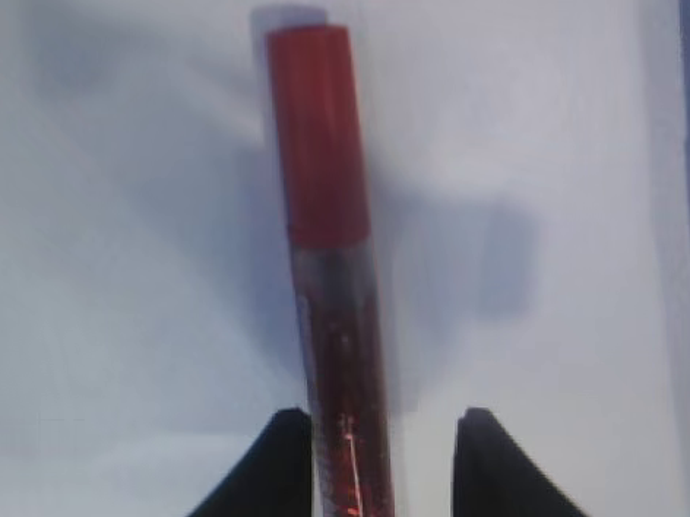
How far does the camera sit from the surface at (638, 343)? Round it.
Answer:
14 cm
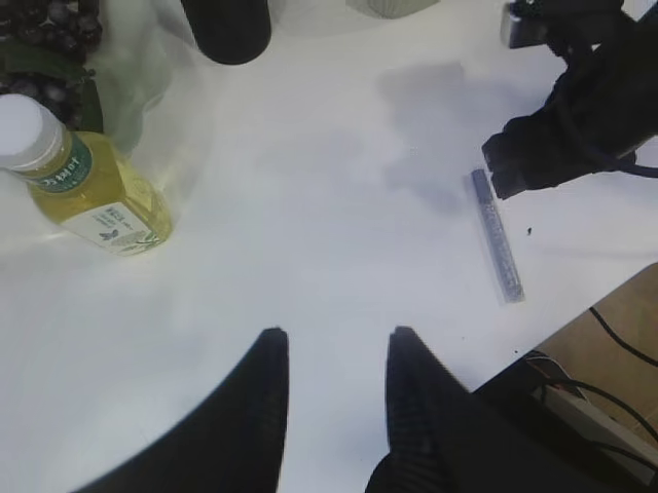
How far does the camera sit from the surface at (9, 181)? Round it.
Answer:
48 cm
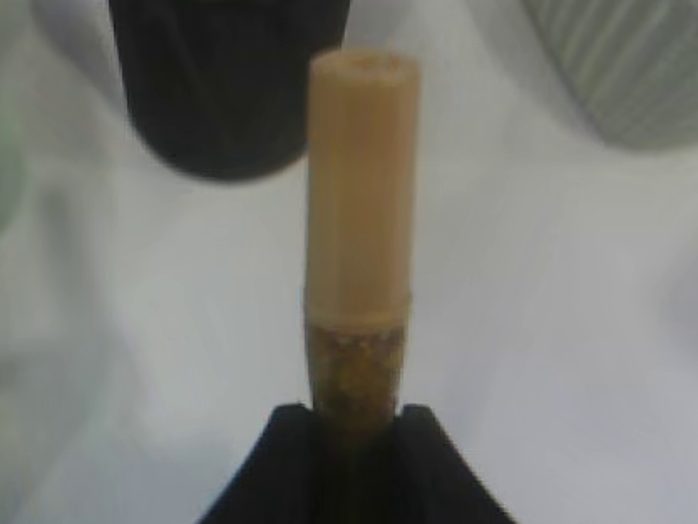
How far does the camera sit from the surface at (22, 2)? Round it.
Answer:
27 cm
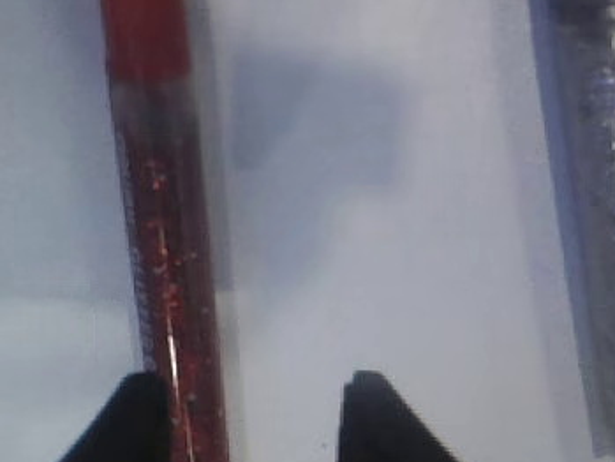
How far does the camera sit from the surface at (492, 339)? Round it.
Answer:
17 cm
